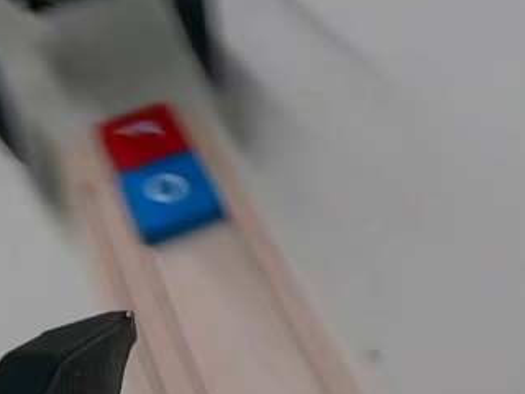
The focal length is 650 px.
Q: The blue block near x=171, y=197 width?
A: 32 mm.
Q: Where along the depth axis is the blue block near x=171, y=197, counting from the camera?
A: 244 mm.
